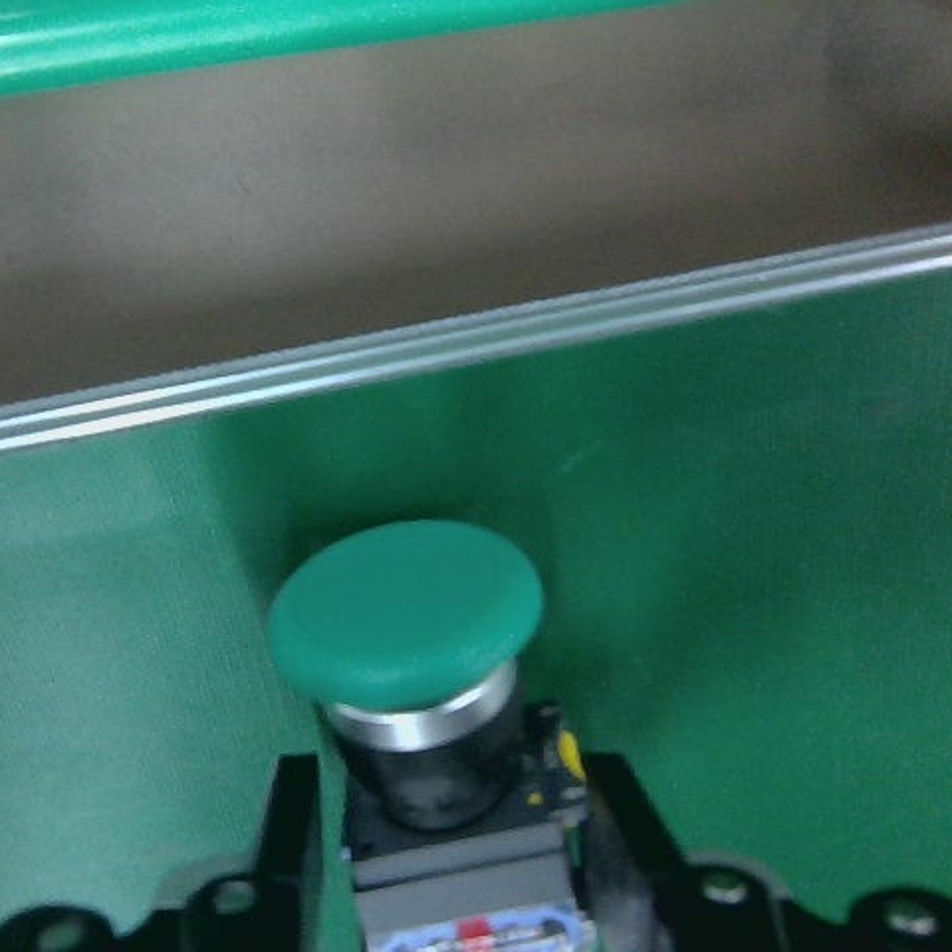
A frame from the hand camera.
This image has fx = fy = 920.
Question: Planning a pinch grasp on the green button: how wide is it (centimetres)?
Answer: 3.9 cm

